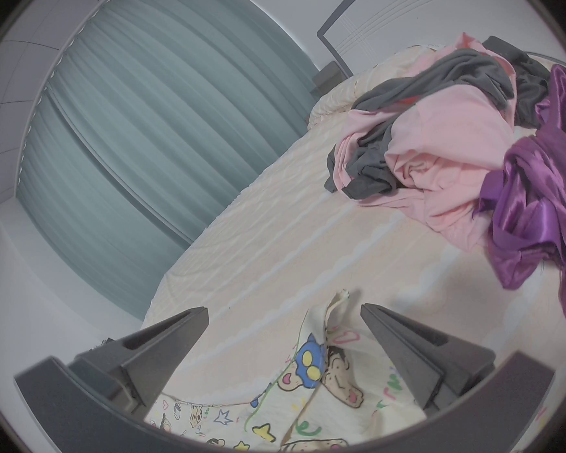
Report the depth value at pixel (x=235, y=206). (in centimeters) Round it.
80 cm
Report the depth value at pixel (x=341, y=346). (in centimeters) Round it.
11 cm
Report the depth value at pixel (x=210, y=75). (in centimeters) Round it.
86 cm
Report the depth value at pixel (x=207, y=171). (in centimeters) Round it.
114 cm
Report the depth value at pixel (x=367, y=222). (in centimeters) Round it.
20 cm
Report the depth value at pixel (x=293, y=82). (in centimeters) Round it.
107 cm
